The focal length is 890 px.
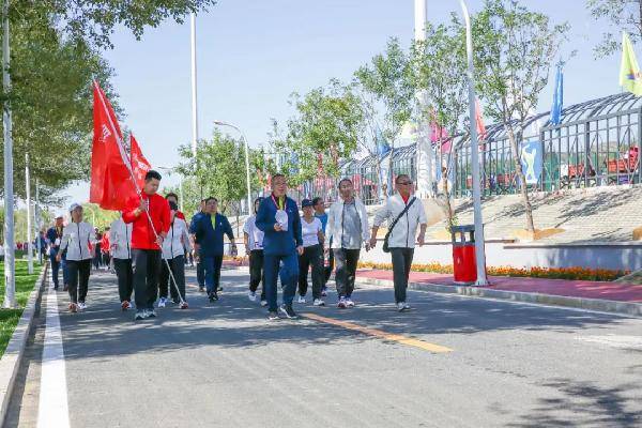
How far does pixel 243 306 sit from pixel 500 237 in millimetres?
18242

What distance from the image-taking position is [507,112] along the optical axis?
27422 mm

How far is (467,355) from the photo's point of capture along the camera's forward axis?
771 cm

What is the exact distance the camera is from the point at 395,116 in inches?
1248

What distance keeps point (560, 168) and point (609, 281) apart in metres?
20.2

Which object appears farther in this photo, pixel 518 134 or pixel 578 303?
pixel 518 134

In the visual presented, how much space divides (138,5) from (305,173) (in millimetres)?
26443

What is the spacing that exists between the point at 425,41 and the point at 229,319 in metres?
19.1

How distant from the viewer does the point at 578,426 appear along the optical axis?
5.04m

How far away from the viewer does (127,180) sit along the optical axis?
12430mm

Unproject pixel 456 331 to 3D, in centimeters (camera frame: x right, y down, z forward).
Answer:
(146, 127, 965)

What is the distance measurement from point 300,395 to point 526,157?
32814 mm

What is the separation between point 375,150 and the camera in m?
37.3

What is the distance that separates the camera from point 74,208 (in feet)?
47.6

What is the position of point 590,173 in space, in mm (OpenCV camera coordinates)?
(10466, -1561, 34688)

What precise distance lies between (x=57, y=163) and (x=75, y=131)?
15.8ft

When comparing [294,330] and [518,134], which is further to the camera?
[518,134]

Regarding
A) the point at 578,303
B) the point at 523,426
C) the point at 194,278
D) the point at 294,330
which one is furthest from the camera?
the point at 194,278

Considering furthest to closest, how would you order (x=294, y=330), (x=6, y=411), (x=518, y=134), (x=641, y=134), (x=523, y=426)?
(x=518, y=134) → (x=641, y=134) → (x=294, y=330) → (x=6, y=411) → (x=523, y=426)

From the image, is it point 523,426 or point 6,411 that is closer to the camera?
point 523,426

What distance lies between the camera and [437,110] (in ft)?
95.5

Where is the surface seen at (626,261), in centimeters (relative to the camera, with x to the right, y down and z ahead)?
(617, 96, 1802)

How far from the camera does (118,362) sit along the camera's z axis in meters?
8.08
